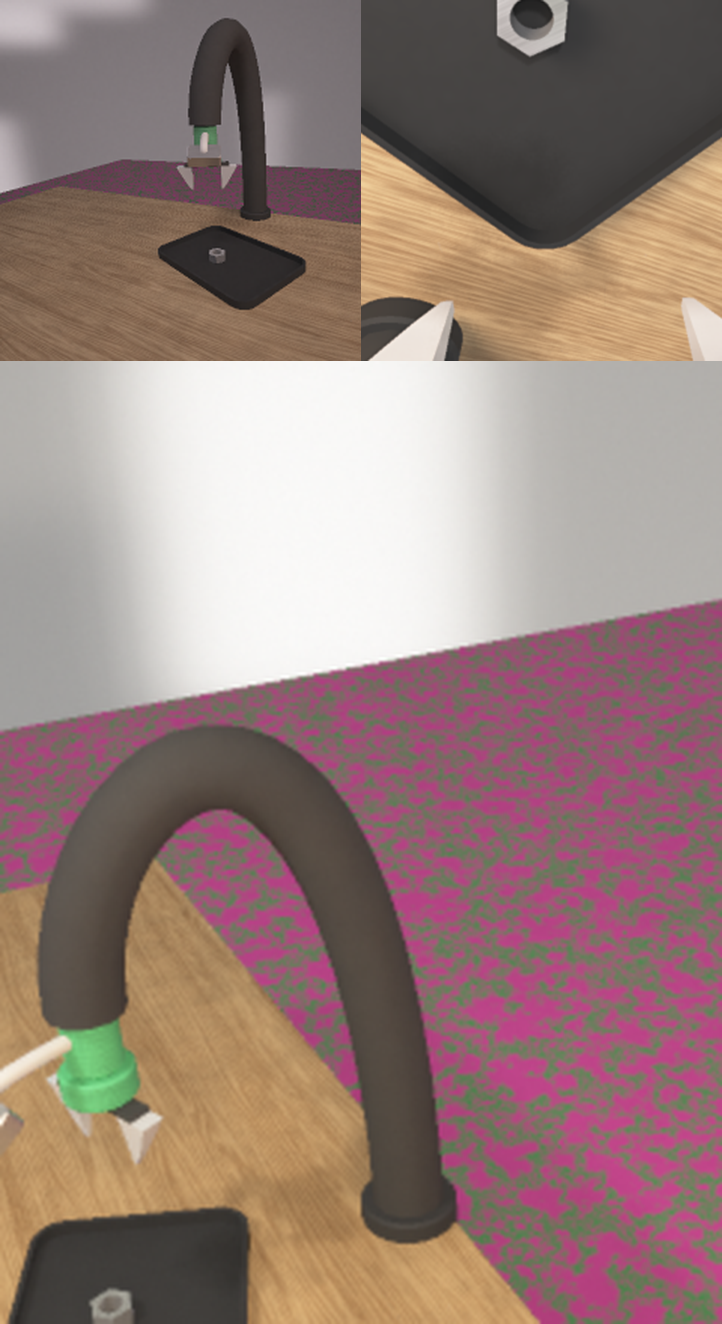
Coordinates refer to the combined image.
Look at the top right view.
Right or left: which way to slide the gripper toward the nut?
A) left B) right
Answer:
A) left
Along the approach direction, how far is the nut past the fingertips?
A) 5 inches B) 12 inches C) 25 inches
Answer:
A) 5 inches
